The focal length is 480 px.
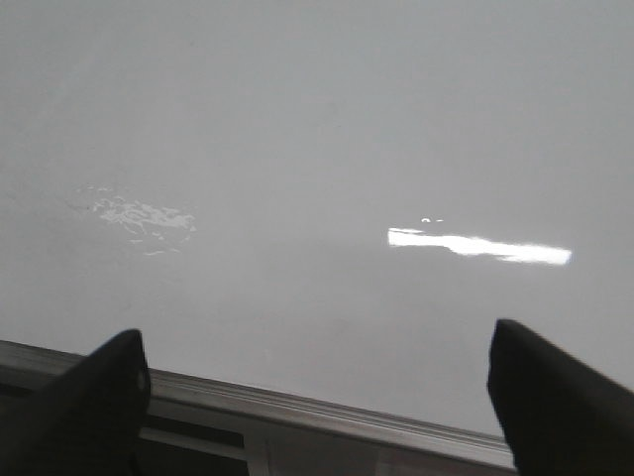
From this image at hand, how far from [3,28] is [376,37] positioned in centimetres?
31.3

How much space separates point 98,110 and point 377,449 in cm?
32.3

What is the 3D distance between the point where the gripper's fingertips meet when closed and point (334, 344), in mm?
218

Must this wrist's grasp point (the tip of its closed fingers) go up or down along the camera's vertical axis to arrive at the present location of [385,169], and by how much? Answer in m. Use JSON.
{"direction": "up", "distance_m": 0.071}

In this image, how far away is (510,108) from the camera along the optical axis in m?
0.311

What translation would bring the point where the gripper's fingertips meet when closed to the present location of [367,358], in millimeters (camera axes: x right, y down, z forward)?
(30, 56, 208)

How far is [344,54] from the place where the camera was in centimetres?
33.6

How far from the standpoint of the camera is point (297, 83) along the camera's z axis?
344 mm

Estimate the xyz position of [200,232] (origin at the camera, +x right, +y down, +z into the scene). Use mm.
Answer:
(-88, 4, 356)

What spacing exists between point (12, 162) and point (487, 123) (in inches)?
14.42

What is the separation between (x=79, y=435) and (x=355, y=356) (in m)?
0.260

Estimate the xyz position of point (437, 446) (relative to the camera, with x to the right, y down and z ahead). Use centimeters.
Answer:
(7.4, 14.0, 31.2)

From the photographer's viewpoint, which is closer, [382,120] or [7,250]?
[382,120]

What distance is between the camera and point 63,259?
1.246ft

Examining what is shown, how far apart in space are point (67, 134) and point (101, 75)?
0.053 meters

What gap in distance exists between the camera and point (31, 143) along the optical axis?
0.393 meters

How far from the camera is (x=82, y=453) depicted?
0.080 metres

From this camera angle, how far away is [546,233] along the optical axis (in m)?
0.304

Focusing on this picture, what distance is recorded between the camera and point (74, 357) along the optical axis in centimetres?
37.3

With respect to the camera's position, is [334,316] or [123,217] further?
[123,217]

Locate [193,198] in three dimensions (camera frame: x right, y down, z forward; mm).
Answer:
(-94, -21, 358)

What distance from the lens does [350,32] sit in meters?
0.336

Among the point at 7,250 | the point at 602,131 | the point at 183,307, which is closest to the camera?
the point at 602,131

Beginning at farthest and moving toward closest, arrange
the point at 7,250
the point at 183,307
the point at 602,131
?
the point at 7,250
the point at 183,307
the point at 602,131

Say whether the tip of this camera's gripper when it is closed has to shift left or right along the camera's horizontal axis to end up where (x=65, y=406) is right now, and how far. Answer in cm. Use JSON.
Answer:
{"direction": "left", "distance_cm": 4.2}

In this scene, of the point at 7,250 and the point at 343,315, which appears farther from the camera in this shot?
the point at 7,250

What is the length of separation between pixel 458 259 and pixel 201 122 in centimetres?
20.7
